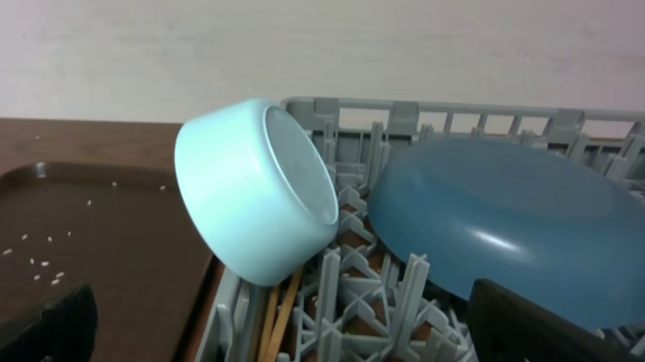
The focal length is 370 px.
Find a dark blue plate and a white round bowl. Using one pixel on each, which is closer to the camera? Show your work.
Dark blue plate: pixel (518, 220), depth: about 22.8 cm
White round bowl: pixel (252, 174), depth: about 18.6 cm
Compare the depths: 18.6 < 22.8
Closer: white round bowl
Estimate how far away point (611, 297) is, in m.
0.206
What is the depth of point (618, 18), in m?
0.507
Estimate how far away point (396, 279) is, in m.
0.300
